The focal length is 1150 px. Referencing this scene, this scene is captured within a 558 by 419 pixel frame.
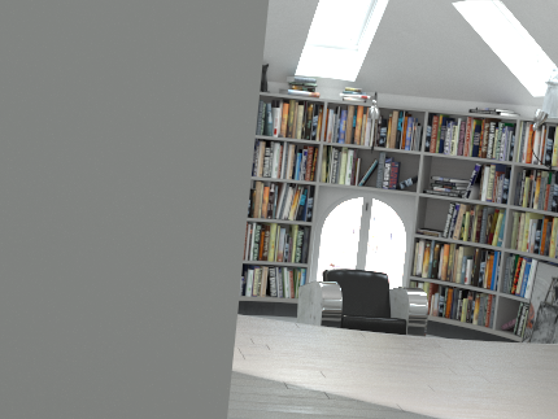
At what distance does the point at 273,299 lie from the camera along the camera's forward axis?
1069 cm

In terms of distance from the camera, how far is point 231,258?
2375mm

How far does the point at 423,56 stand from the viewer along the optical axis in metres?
10.3

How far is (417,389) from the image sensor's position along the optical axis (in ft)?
16.7

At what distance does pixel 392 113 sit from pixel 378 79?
14.4 inches

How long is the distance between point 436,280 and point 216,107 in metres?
8.37

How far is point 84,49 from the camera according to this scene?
2.30 m

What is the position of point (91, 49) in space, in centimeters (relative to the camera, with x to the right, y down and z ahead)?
(-38, -32, 230)

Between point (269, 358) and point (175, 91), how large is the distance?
323 centimetres

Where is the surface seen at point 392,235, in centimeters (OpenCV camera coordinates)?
(356, 81, 3613)

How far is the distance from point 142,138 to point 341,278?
6683 mm

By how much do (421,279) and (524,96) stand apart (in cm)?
190

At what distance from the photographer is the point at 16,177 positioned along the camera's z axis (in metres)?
2.30

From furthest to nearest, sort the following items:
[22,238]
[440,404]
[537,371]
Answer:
[537,371], [440,404], [22,238]

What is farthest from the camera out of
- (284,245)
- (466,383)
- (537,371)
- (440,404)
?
(284,245)

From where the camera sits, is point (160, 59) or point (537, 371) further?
point (537, 371)

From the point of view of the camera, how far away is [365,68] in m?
10.6

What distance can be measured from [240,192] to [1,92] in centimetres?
52

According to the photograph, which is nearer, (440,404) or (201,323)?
(201,323)

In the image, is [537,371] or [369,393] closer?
[369,393]

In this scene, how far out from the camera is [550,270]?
9.51 metres

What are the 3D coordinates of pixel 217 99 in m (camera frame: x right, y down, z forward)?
(-0.13, -0.22, 2.34)

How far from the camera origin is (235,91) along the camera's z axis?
235 cm
